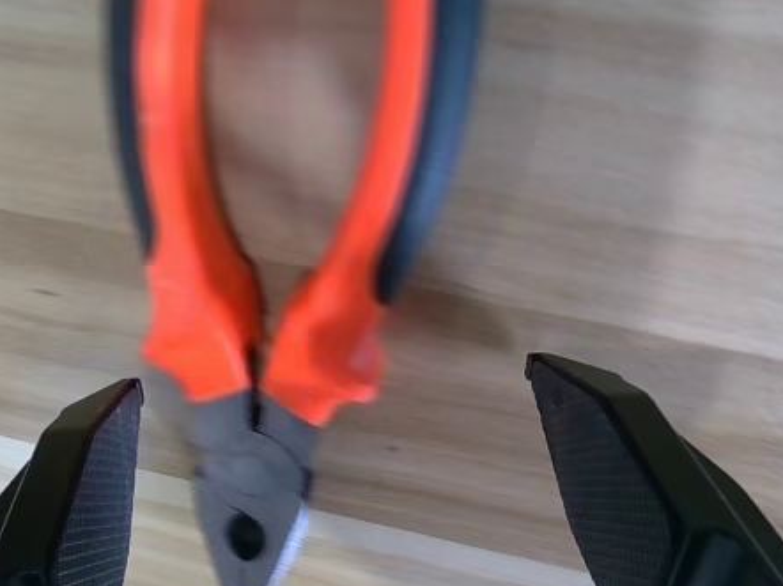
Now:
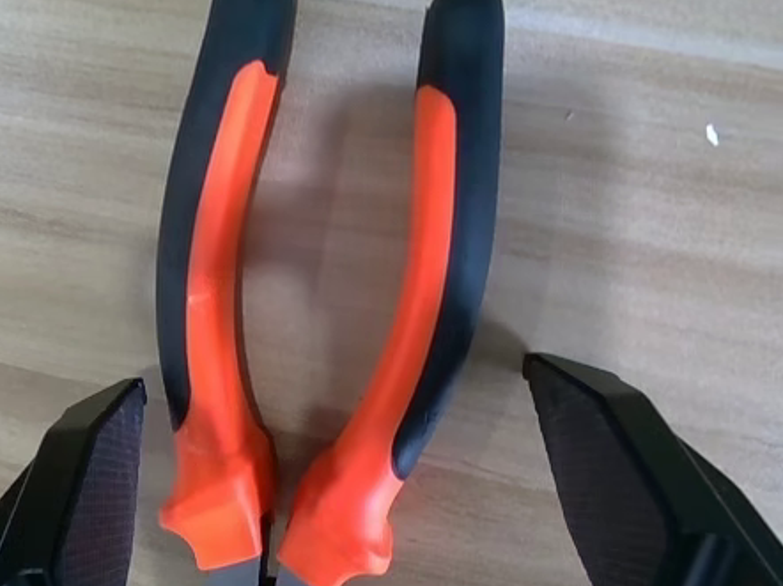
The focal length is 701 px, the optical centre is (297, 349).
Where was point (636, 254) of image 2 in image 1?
[657, 35]
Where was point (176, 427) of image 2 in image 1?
[148, 261]
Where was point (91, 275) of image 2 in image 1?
[47, 101]
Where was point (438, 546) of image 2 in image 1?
[433, 370]
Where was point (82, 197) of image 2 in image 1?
[23, 10]
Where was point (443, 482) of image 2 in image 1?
[437, 306]
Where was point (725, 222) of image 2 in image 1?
out of view
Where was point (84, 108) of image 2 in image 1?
out of view
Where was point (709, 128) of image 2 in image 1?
out of view
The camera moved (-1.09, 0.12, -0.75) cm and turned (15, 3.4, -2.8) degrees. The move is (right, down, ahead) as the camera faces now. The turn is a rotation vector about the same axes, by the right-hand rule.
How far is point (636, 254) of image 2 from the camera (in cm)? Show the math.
Same point in image 1: (657, 35)
Lens distortion: small
Corrected for the turn = (657, 35) rotated by (-15, -3.4, 2.8) degrees = (591, 256)
Parallax in x = 591 − 636 = -45 px
Pixels from centre = 591 − 297 = 294 px
Depth = (focal length × move right − pixels from centre × move ahead) / parallax = (701 × (-1.09) − 294 × (-0.75)) / (-45) = (-764.09 − (-220.5)) / (-45) = -543.59 / (-45) = 12.1 cm
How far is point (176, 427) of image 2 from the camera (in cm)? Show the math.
Same point in image 1: (148, 261)
Lens distortion: small
Corrected for the turn = (148, 261) rotated by (-15, -3.4, 2.8) degrees = (104, 437)
Parallax in x = 104 − 176 = -72 px
Pixels from centre = 104 − 297 = -193 px
Depth = (focal length × move right − pixels from centre × move ahead) / parallax = (701 × (-1.09) − (-193) × (-0.75)) / (-72) = (-764.09 − 144.75) / (-72) = -908.84 / (-72) = 12.6 cm
